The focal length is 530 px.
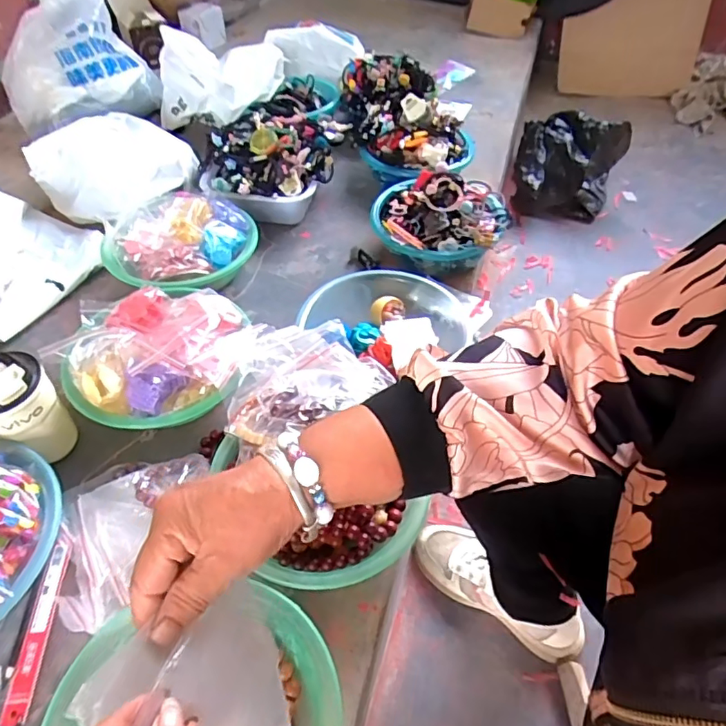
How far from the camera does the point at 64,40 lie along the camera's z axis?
116.4cm

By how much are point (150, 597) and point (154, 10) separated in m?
1.818

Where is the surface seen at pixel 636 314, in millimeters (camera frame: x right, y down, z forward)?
(143, -25, 275)

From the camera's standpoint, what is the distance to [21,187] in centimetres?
102.8

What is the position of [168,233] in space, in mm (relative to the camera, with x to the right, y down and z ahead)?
(-302, -200, 819)

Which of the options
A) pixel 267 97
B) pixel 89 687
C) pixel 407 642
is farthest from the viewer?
pixel 267 97

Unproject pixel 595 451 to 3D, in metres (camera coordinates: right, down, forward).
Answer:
(0.142, 0.054, 0.322)

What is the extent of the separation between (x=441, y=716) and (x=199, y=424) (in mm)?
475

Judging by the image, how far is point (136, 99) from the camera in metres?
1.247

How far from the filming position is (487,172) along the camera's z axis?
3.865 ft

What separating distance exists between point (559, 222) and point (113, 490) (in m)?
1.203

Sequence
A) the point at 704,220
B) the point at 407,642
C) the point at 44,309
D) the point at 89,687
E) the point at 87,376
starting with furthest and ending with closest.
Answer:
the point at 704,220, the point at 44,309, the point at 407,642, the point at 87,376, the point at 89,687

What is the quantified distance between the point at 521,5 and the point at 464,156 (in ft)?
3.441

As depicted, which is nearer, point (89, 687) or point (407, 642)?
point (89, 687)

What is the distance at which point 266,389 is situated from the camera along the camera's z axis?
59.2cm

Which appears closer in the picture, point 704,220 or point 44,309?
point 44,309

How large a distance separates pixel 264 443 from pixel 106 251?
20.29 inches

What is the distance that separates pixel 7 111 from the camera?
4.347 ft

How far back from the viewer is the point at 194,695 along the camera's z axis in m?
0.287

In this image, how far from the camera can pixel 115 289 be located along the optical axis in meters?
0.888

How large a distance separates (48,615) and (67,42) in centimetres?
119.2

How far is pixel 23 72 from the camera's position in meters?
1.156

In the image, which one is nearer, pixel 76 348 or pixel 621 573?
pixel 621 573
